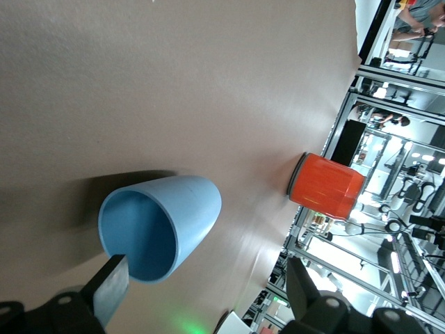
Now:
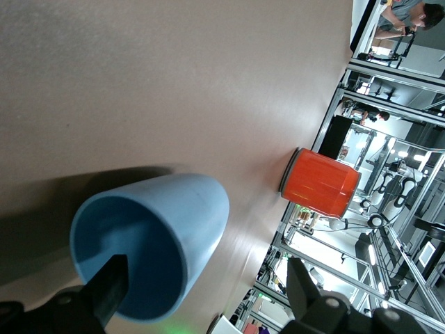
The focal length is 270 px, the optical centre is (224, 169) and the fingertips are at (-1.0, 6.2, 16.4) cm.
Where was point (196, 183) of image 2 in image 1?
[191, 182]
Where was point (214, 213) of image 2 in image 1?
[204, 206]
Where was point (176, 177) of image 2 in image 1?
[177, 177]
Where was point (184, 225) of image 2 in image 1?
[178, 213]
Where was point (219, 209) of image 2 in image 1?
[210, 203]
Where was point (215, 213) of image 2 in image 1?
[205, 206]
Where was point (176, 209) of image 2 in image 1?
[174, 201]
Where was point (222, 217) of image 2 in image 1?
[212, 210]
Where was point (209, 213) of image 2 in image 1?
[200, 206]
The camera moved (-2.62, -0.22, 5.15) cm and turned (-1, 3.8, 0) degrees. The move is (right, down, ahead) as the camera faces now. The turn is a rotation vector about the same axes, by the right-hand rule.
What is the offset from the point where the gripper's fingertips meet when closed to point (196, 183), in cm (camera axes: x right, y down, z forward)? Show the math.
In image 1: (191, 182)
Lens distortion: small
With the camera's turn undone = (191, 182) rotated by (1, -3.8, 0) degrees = (173, 177)
Shift in x = 173 - 196 = -23 px
Pixels from centre = 173 - 224 = -51 px
Depth = (focal length × move right - pixels from centre × move ahead) / shift = (270 × (-2.62) - (-51) × 5.15) / (-23) = (-707.4 - (-262.65)) / (-23) = -444.75 / (-23) = 19.3 cm
Right of the camera = (x - centre x) × depth / focal length = (196 - 224) × 19.3 / 270 = -2.0 cm
Down from the camera = (y - centre y) × depth / focal length = (183 - 169) × 19.3 / 270 = 1.0 cm
From the fingertips = (right, down, depth) - fingertips = (-2.0, 1.0, 19.3) - (-1.0, 6.2, 16.4) = (-1.0, -5.2, 2.9) cm
Between the fingers? no
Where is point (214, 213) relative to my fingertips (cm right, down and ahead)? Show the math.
In image 1: (204, 206)
Lens distortion: small
With the camera's turn undone = (204, 206) rotated by (1, -3.8, 0) degrees = (186, 201)
Shift in x = 186 - 214 = -28 px
Pixels from centre = 186 - 224 = -38 px
Depth = (focal length × move right - pixels from centre × move ahead) / shift = (270 × (-2.62) - (-38) × 5.15) / (-28) = (-707.4 - (-195.7)) / (-28) = -511.7 / (-28) = 18.3 cm
Right of the camera = (x - centre x) × depth / focal length = (214 - 224) × 18.3 / 270 = -0.7 cm
Down from the camera = (y - centre y) × depth / focal length = (213 - 169) × 18.3 / 270 = 3.0 cm
From the fingertips = (right, down, depth) - fingertips = (-0.7, 3.0, 18.3) - (-1.0, 6.2, 16.4) = (0.3, -3.2, 1.9) cm
Between the fingers? no
